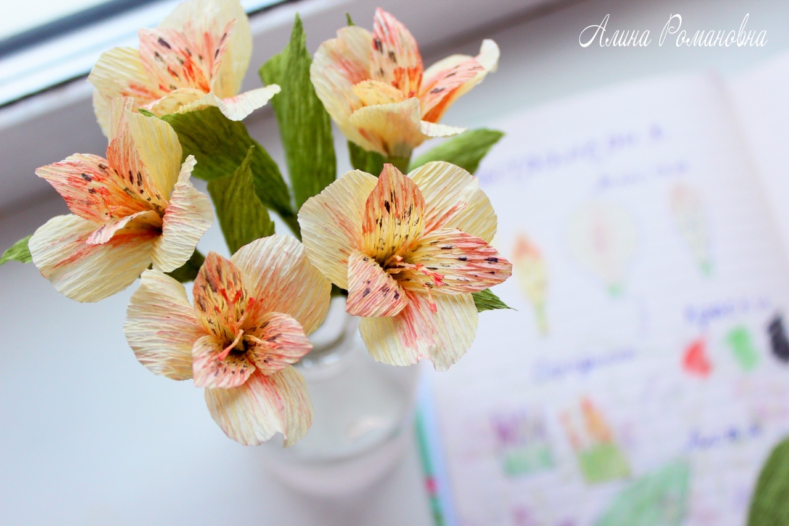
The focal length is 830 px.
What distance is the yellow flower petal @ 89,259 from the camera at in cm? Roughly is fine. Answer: 23
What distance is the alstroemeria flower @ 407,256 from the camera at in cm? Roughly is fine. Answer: 24
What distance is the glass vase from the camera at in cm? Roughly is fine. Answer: 37
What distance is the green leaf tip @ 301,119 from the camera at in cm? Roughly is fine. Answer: 29
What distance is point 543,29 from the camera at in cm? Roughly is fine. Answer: 47
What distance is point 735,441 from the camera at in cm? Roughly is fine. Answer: 40
